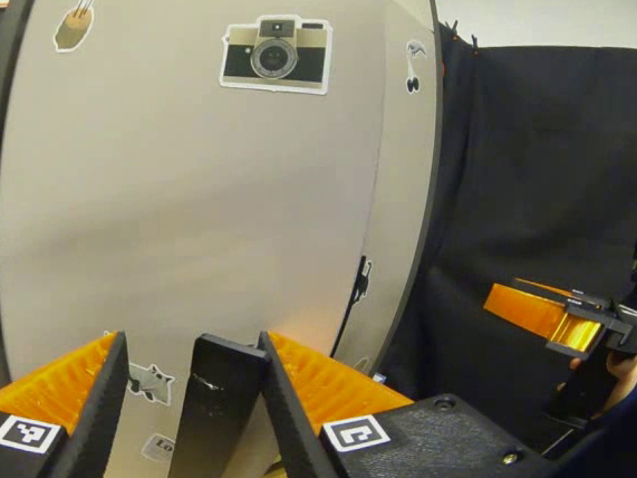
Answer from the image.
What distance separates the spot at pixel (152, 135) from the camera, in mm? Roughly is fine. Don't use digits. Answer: one hundred twenty-seven millimetres
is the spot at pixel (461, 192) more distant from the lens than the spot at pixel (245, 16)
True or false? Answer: true
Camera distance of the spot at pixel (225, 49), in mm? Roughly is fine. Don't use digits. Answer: one hundred twenty millimetres
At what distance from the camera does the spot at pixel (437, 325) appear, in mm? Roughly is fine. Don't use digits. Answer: one thousand ninety-nine millimetres
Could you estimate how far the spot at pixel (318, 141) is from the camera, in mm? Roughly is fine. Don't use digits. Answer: one hundred thirty-two millimetres
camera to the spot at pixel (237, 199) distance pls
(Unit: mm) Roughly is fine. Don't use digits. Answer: one hundred thirty-five millimetres
